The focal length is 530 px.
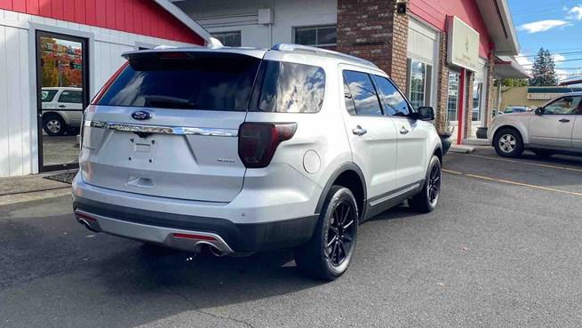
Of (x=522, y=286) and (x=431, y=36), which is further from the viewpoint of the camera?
(x=431, y=36)

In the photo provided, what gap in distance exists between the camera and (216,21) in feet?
45.9

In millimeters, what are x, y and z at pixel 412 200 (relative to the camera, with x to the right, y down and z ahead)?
(1600, 479, 6918)

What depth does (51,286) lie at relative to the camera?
13.7 feet

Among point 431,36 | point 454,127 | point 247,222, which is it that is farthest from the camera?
point 454,127

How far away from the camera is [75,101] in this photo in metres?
9.58

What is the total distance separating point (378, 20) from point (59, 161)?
274 inches

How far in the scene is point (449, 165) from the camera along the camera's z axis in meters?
12.0

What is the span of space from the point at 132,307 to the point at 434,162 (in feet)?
14.4

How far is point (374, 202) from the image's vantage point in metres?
5.05

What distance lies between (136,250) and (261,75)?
237 cm

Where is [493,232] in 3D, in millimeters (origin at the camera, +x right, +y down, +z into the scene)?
(2374, 802, 6151)

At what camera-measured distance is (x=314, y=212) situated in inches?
155

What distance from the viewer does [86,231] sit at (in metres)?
5.76

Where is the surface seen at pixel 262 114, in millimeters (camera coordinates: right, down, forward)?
(-193, -338, 3606)

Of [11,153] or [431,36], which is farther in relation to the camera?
[431,36]

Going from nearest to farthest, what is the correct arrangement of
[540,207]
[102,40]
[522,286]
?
[522,286]
[540,207]
[102,40]

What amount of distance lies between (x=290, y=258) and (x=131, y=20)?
7.08 m

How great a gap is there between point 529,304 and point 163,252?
3.22m

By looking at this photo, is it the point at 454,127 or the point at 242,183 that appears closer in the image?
the point at 242,183

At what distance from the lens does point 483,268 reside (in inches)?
189

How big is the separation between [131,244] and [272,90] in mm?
2529

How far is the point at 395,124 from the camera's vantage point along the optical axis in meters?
5.54
